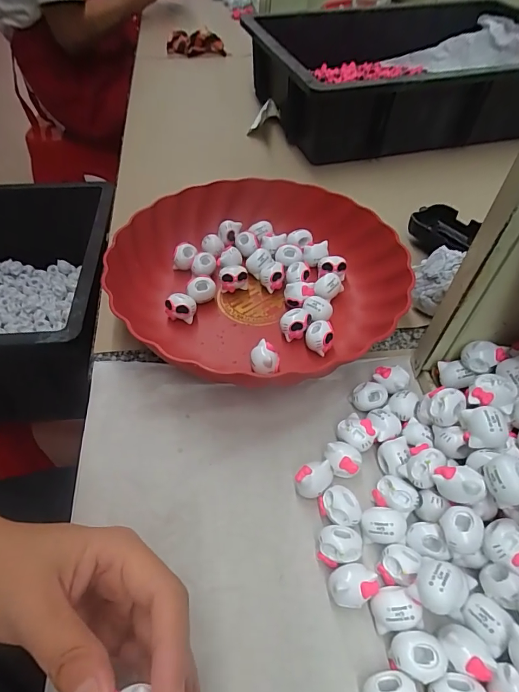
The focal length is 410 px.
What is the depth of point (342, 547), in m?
0.229
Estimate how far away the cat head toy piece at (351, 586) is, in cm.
22.6
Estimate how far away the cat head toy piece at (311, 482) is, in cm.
26.3
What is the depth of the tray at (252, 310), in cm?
35.5
